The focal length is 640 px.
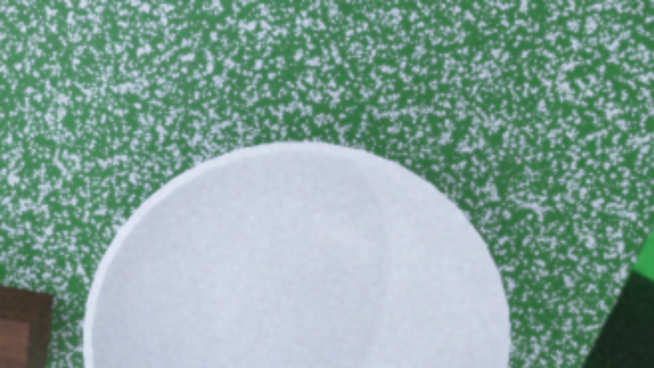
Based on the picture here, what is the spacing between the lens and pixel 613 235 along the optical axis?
11.36 inches

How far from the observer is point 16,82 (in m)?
0.242

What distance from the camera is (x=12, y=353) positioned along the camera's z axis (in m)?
0.228

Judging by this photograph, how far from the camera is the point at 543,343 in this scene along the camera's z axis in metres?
0.294

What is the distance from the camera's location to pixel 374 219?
259 millimetres

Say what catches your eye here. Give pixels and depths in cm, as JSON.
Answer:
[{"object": "bowl", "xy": [295, 309], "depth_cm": 27.2}]
